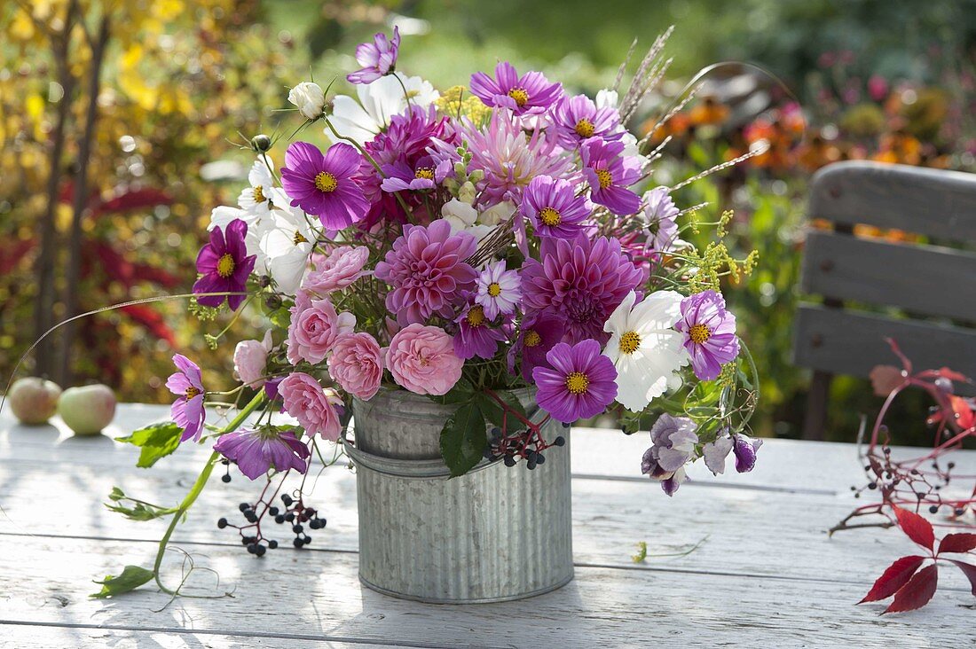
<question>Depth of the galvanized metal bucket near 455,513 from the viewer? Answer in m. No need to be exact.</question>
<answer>about 1.37 meters</answer>
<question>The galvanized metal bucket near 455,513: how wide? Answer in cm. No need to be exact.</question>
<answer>about 19 centimeters</answer>
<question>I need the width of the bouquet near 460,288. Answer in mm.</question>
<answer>about 445 millimeters</answer>
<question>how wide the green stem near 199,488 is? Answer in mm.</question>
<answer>about 8 millimeters</answer>
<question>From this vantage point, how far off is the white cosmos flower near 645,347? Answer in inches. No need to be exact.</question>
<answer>about 50 inches</answer>
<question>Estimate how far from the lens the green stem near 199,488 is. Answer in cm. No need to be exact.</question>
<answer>about 143 centimeters</answer>
